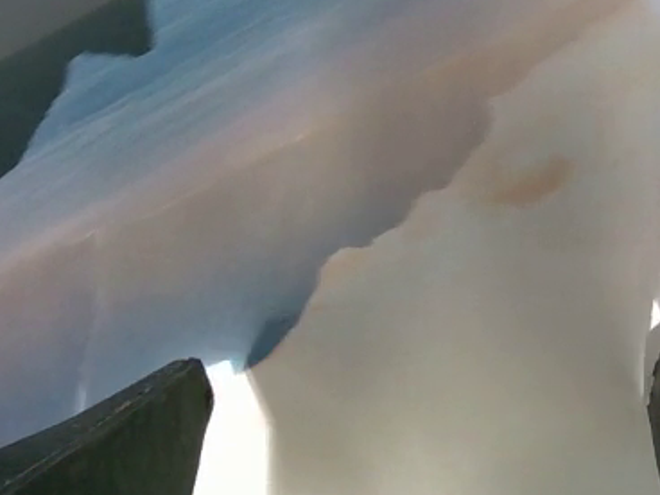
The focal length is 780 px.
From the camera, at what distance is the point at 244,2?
0.548ft

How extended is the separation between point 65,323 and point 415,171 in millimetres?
87

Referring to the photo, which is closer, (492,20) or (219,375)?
(492,20)

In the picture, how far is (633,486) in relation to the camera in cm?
14.8

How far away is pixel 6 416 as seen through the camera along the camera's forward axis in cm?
18.9

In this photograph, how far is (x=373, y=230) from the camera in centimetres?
16.1

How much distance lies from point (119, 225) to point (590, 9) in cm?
10.9

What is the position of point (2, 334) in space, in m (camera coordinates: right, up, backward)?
(-0.074, -0.020, -0.188)

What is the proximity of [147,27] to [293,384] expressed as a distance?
0.270ft

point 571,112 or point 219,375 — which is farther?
point 219,375

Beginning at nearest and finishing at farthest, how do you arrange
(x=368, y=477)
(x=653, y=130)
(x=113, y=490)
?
(x=113, y=490), (x=653, y=130), (x=368, y=477)

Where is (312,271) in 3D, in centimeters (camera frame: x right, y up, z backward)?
(-0.3, -0.5, -16.5)

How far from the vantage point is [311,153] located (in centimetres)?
16.4

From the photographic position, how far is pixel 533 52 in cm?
15.0

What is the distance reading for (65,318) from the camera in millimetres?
183

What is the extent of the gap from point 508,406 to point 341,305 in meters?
0.04

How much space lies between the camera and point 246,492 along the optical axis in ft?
0.57

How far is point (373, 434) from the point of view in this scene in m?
0.16

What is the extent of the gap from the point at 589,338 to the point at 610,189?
0.03m

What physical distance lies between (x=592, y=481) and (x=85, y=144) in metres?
0.13

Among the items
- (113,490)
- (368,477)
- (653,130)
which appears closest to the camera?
(113,490)

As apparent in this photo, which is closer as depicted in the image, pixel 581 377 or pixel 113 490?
pixel 113 490

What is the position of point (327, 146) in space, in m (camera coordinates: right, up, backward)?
(0.000, 0.021, -0.163)
